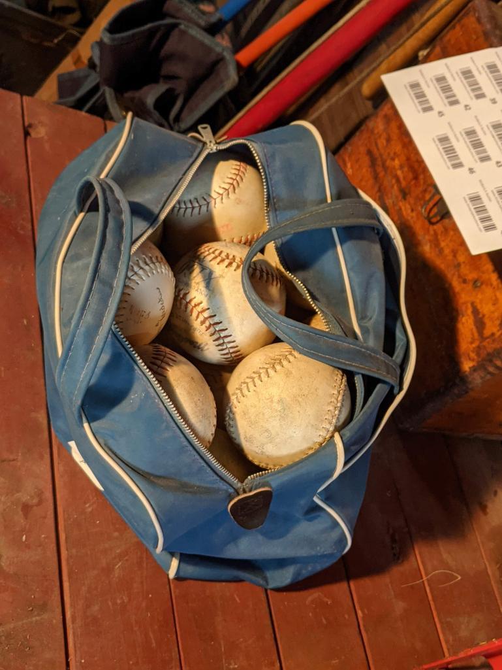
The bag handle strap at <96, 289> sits 50.8 centimeters from the camera.
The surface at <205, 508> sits 54.5 centimeters from the camera.
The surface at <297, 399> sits 57.4 centimeters from the camera.
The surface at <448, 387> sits 73.0 centimeters from the camera.
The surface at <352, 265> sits 61.2 centimeters from the camera.
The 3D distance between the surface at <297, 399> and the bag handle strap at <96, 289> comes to 18.9 centimeters.
